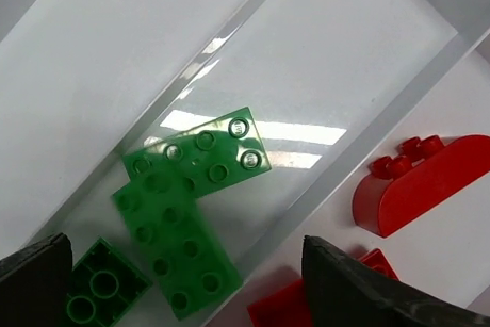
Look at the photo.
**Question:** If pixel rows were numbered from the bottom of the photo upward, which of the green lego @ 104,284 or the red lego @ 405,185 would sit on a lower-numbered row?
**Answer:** the green lego

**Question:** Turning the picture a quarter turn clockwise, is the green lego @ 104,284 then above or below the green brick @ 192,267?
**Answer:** above

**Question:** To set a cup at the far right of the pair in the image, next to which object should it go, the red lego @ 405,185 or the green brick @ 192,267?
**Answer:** the red lego

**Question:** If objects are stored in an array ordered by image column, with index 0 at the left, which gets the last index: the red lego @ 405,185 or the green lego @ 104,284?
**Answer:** the red lego

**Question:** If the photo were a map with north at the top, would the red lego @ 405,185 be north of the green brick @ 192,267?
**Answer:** yes

